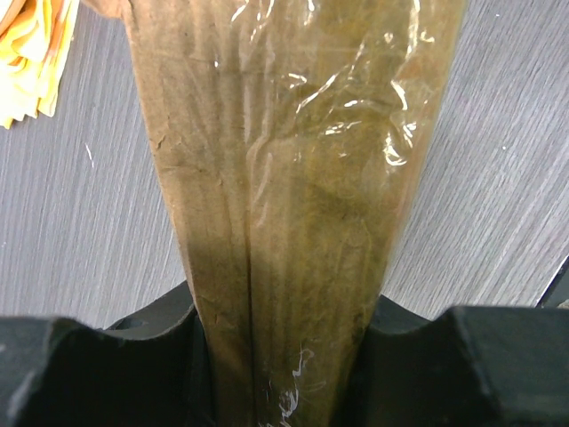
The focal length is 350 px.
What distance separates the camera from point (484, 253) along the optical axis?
0.708ft

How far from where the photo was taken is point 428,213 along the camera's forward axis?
0.225 meters

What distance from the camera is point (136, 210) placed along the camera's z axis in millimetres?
316

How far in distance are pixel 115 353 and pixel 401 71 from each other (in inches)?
2.42

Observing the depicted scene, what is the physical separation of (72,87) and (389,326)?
36.4 centimetres

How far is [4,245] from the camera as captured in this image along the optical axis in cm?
39.6

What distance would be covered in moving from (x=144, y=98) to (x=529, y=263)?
23.1 cm

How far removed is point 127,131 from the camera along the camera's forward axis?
30.8 cm

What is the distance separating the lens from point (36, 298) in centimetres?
38.8

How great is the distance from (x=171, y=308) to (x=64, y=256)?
34.4 cm

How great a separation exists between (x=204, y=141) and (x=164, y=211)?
25.7 cm

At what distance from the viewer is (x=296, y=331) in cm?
7.5

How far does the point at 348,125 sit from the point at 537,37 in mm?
201

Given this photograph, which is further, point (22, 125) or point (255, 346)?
point (22, 125)

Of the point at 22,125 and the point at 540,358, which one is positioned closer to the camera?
the point at 540,358

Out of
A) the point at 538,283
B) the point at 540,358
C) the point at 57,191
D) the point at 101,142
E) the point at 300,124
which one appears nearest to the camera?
the point at 540,358

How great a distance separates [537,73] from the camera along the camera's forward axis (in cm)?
19.4

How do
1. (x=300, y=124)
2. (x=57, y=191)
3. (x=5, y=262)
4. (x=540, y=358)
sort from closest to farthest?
(x=540, y=358), (x=300, y=124), (x=57, y=191), (x=5, y=262)

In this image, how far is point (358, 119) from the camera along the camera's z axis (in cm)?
6.2

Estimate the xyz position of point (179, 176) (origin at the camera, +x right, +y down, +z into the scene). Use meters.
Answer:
(-0.020, -0.007, 0.067)

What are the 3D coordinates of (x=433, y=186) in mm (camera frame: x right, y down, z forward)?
(94, -19, 222)

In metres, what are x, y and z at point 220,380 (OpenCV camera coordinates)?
(-0.016, 0.040, 0.085)
